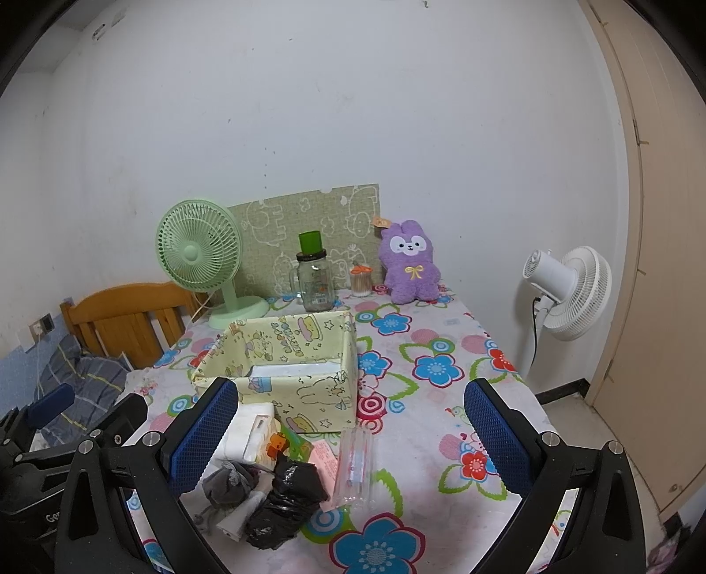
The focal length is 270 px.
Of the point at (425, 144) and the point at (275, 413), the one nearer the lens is the point at (275, 413).
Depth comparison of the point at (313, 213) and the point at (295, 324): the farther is the point at (313, 213).
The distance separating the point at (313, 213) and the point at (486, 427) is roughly 69.7 cm.
